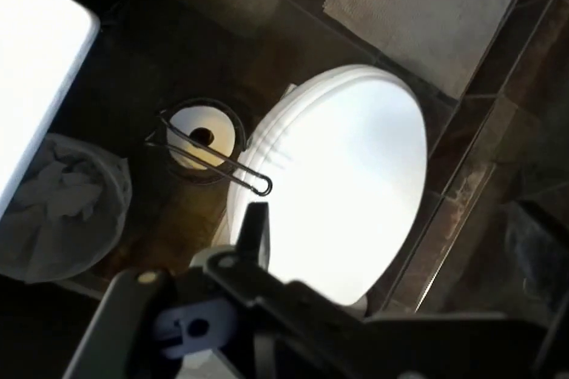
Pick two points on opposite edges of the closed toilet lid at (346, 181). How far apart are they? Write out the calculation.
Actual size: about 36.0 cm
Edges: (253, 135), (415, 216)
Apparent size = sqrt((415 - 253)^2 + (216 - 135)^2) = 181 px
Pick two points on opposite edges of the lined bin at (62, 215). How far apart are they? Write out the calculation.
Actual size: about 27.7 cm
Edges: (32, 283), (101, 148)
Apparent size = sqrt((101 - 32)^2 + (283 - 148)^2) = 152 px
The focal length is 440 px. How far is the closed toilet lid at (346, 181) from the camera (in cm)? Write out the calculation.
Distance = focal length * actual size / apparent size = 440 * 36.0 / 181 = 87.5 cm
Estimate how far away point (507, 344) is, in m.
0.09
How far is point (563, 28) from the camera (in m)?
1.18
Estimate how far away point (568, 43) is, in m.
1.18
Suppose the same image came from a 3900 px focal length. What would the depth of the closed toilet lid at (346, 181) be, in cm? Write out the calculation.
Distance = focal length * actual size / apparent size = 3900 * 36.0 / 181 = 775.7 cm
